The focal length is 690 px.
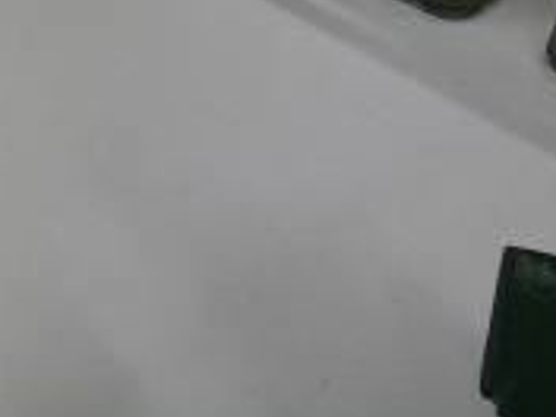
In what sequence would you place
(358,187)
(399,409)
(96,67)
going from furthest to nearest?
(96,67) → (358,187) → (399,409)

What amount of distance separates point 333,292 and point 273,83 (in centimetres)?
7.6

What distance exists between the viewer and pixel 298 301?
0.507 ft

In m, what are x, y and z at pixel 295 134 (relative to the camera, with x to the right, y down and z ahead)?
(0.004, -0.020, 0.192)

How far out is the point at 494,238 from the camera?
16.9 centimetres

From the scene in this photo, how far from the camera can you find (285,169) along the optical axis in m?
0.183

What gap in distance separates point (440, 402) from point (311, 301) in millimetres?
33

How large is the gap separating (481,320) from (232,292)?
5.3 centimetres

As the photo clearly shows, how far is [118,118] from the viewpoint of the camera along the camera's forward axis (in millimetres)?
196

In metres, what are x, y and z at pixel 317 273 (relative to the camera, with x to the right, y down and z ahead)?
(0.008, 0.015, 0.160)

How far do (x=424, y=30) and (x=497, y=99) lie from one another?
0.037 meters

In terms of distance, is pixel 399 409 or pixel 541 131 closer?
pixel 399 409

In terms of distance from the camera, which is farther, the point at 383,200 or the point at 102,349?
the point at 383,200

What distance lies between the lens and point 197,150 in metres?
0.187

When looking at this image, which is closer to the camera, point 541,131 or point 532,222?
point 532,222

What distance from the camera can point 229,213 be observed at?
0.563 feet

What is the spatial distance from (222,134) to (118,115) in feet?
0.105

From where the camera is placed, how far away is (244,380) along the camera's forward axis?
141mm

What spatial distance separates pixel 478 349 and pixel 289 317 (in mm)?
38

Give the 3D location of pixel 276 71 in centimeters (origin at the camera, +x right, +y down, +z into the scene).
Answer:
(-0.1, -4.1, 21.2)

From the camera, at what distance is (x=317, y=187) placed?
0.586 feet

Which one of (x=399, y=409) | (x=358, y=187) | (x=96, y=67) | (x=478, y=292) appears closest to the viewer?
(x=399, y=409)

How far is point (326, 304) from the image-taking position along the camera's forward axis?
0.154 m
